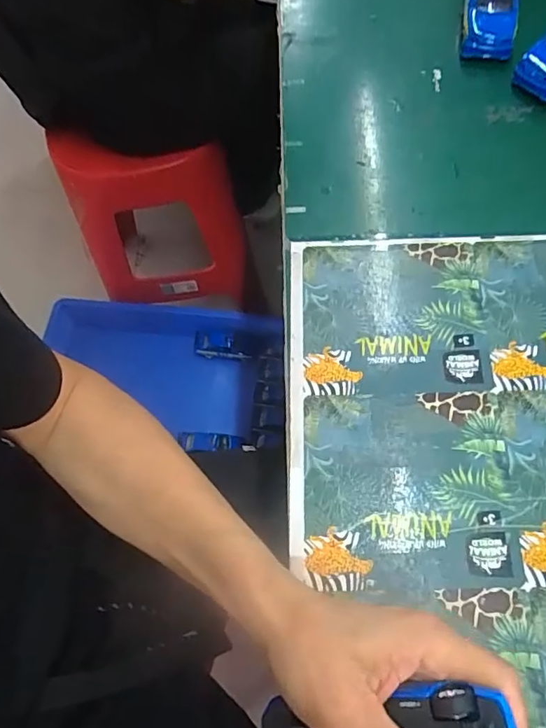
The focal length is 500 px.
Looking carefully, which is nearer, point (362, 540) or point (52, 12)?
point (362, 540)

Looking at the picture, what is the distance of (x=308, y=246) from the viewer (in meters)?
0.453

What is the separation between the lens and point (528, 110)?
50.2 cm

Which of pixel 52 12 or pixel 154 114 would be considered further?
pixel 154 114

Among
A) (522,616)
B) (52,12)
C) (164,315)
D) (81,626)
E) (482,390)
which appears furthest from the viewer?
(164,315)

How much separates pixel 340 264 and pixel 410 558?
0.820ft

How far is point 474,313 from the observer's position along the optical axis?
0.402m

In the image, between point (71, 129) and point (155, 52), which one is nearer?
point (155, 52)

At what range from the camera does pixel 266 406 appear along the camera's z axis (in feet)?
3.418

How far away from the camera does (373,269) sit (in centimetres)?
43.4

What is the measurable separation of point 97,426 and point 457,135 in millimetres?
420

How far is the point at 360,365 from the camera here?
0.393 metres

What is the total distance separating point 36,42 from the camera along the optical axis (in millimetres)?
786

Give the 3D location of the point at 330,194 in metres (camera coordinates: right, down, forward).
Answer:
(0.056, -0.157, 0.490)

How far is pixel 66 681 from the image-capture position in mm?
401

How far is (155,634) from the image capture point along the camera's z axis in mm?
462

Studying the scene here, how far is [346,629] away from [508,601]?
13.2cm

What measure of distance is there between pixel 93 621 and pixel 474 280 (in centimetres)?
44.0

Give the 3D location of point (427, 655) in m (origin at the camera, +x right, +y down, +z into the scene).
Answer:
(0.075, 0.143, 0.226)

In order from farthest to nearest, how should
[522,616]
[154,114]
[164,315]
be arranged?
[164,315], [154,114], [522,616]

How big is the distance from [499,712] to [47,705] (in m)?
0.352

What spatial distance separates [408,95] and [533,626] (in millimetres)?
511

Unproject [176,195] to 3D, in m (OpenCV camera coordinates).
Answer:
(-0.172, -0.300, 0.976)
